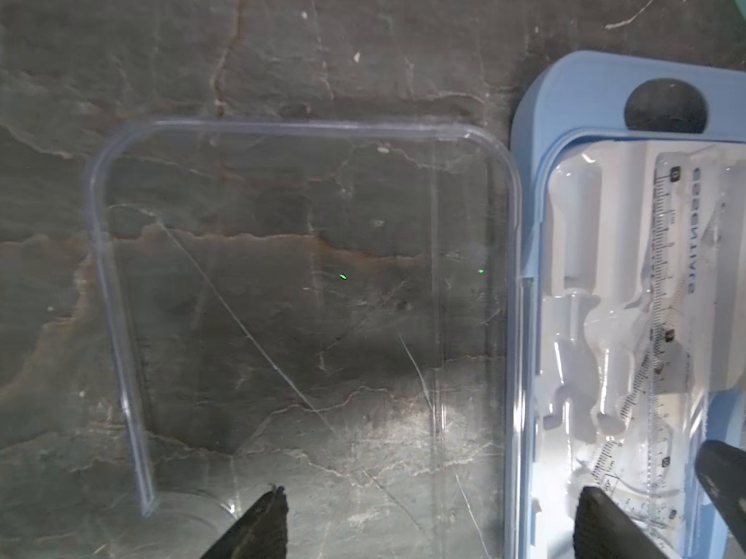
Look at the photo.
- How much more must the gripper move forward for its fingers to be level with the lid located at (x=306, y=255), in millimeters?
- 38 millimetres
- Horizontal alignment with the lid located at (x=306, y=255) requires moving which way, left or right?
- Left
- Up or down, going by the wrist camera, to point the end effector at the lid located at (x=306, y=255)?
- Up
